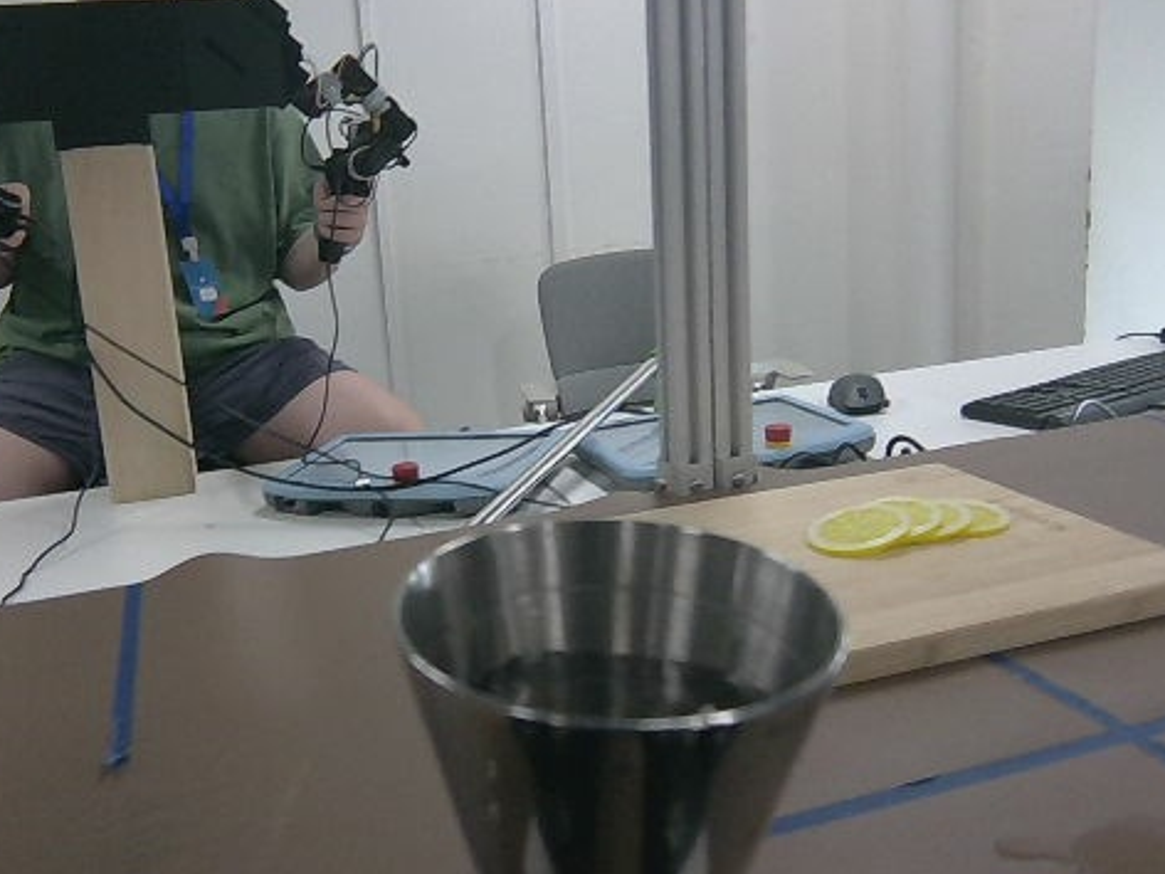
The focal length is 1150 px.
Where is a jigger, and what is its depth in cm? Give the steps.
Location: (623, 749)
Opposite edges: (438, 756), (798, 756)
Apparent span = 798 − 438 = 360 px
Real span ≈ 5.6 cm
Depth = focal length × real span / apparent span = 1150 × 5.6 / 360 = 17.9 cm
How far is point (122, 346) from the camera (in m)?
1.27
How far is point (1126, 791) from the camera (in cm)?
42.7
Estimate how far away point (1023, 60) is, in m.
2.49
